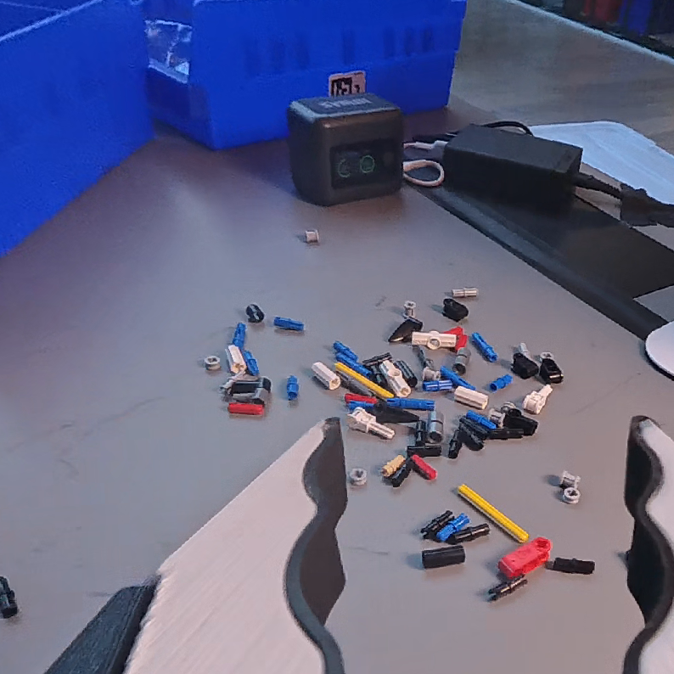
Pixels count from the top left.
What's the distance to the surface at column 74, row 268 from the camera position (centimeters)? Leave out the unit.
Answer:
46.1
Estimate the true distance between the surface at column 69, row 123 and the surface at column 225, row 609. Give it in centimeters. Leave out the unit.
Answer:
47.9
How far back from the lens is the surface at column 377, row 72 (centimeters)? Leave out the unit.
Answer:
68.2
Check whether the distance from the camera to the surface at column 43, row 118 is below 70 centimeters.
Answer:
yes
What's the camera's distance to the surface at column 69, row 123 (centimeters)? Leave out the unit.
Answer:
51.7
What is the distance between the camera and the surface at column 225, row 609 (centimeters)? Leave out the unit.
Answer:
8.6
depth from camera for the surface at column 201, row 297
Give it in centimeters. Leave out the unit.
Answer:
43.4
